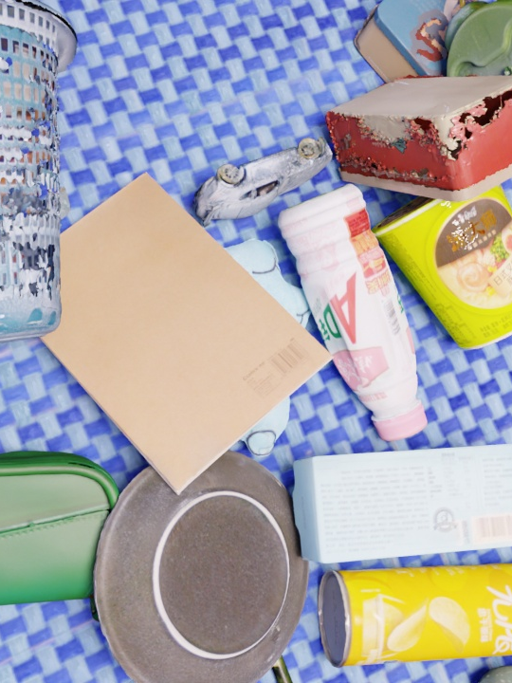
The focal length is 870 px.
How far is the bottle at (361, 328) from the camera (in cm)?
67.5
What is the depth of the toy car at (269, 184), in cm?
68.9
